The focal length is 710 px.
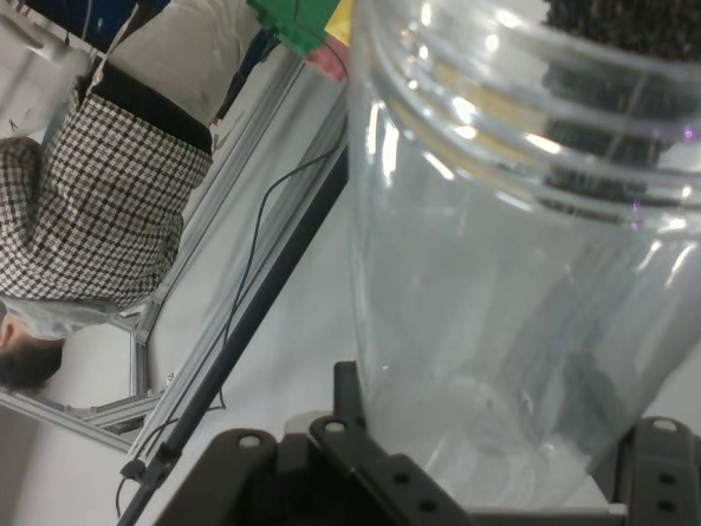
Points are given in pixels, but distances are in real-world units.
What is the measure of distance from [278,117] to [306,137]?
0.49m

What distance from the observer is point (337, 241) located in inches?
69.11

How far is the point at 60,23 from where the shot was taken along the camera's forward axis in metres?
2.34

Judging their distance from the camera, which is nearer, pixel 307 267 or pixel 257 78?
pixel 307 267

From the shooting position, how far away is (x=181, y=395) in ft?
6.60

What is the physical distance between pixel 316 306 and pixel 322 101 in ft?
3.53

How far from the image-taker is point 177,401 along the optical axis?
2.00 metres

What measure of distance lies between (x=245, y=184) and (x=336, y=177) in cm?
212.3

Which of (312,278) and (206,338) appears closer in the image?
(312,278)

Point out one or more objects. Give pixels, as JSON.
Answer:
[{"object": "checked shirt", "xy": [96, 205]}]

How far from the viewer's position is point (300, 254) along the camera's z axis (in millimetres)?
719

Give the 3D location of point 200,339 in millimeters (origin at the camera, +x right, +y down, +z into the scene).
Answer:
(-445, 229, 2120)

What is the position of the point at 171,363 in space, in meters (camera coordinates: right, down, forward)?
(-0.600, 0.339, 2.406)

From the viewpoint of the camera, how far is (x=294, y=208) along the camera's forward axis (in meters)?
2.13

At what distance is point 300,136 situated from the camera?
2.52m

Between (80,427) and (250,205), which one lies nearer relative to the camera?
(80,427)

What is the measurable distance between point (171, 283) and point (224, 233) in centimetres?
38.9

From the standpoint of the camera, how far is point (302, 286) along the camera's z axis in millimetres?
1797
